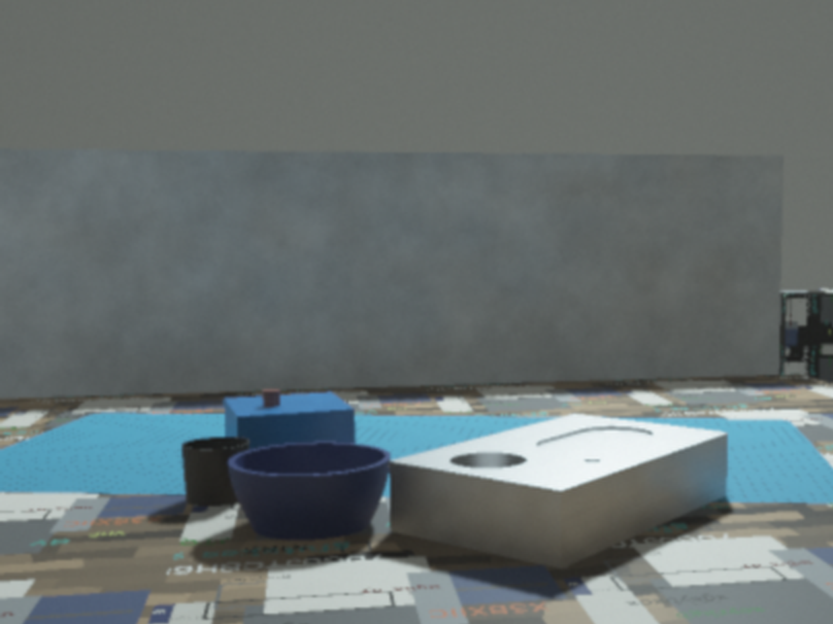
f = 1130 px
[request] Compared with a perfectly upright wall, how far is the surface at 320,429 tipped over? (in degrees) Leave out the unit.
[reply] 0
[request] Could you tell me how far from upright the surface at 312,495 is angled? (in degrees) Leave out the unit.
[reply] 13
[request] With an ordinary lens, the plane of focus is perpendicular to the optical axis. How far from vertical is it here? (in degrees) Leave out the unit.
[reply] 5
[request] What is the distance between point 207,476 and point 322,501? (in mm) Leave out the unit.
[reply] 127
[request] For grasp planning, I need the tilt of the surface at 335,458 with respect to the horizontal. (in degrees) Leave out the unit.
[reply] 79
